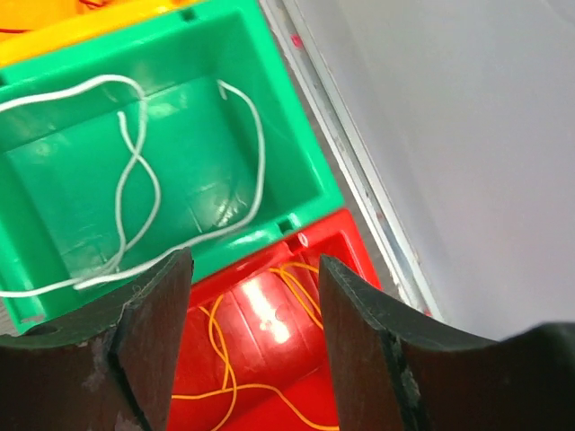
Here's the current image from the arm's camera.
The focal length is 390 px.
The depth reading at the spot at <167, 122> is ten inches.
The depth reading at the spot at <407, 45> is ten inches.
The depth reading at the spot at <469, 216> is eleven inches.
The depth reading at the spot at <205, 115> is ten inches.
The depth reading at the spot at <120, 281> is seven inches.
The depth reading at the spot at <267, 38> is eight inches.
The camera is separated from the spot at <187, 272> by five inches.
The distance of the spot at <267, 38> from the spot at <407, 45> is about four inches.
